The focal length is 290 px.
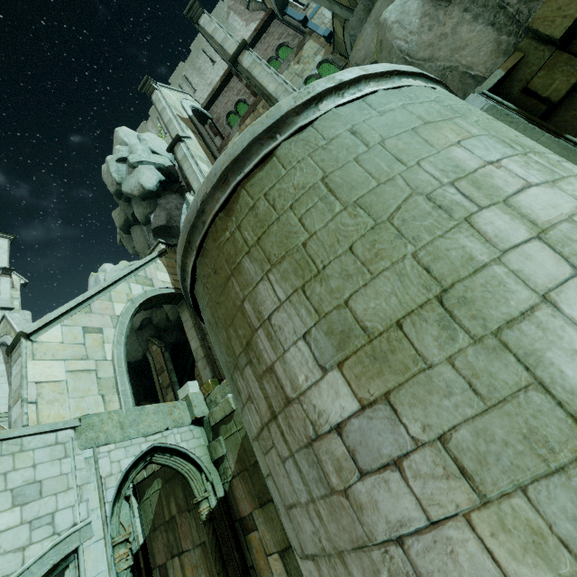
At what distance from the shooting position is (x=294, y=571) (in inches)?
252

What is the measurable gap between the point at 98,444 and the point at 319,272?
6940 millimetres

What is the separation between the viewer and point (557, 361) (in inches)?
68.7

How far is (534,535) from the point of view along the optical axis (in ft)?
5.11

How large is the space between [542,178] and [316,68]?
698 inches

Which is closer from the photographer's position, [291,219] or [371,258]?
[371,258]

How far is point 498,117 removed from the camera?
431 centimetres

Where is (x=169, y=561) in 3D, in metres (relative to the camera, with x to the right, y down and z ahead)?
(-3.48, 8.01, 8.48)

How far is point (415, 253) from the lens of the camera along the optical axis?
2268mm

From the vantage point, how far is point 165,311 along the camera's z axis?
29688 millimetres

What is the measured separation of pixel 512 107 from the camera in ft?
14.4

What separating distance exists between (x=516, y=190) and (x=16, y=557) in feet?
27.4

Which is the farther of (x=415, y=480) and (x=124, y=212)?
(x=124, y=212)

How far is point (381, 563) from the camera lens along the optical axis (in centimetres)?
197

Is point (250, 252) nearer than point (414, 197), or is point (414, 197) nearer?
point (414, 197)

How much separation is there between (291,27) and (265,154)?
2135 centimetres

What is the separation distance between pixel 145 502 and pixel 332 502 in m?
10.4

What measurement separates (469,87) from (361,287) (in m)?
5.17

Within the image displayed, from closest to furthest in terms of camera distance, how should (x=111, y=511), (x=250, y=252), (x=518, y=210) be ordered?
(x=518, y=210), (x=250, y=252), (x=111, y=511)

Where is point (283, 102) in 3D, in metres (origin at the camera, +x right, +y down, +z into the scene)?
(-0.06, -2.15, 3.33)

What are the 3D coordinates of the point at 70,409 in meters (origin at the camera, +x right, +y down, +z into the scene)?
(-4.91, 2.74, 6.51)

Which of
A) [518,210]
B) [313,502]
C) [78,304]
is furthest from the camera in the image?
[78,304]

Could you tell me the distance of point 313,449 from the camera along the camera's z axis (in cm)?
242
